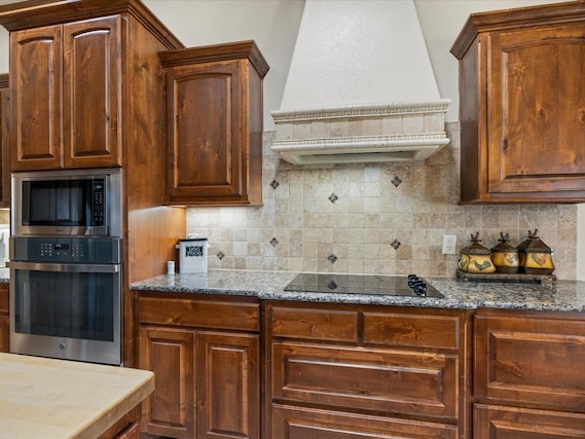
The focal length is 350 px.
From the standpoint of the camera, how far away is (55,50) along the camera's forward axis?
2.01m

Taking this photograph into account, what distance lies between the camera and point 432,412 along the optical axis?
161 cm

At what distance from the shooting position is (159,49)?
224cm

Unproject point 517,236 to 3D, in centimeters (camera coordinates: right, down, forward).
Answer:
(139, 11, 218)

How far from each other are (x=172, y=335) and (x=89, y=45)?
1.72 metres

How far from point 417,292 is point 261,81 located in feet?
5.76

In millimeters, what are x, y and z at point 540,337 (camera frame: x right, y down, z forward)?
(1088, 520, 1552)

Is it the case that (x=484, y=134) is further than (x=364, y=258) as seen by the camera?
No

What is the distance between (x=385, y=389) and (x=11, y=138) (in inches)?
101

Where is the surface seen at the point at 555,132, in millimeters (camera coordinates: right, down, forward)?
(1327, -442, 1784)

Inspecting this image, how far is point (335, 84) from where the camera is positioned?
1.97 metres

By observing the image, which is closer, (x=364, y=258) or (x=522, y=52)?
(x=522, y=52)

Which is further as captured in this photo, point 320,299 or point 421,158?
point 421,158

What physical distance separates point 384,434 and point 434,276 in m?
1.03

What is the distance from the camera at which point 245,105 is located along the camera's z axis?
216cm

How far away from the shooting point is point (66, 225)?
1986 mm

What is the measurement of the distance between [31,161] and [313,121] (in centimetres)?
171

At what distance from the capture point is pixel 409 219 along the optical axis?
2306 mm

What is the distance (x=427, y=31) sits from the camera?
7.60ft

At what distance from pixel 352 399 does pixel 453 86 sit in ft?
6.51

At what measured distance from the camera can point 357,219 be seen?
2370 millimetres
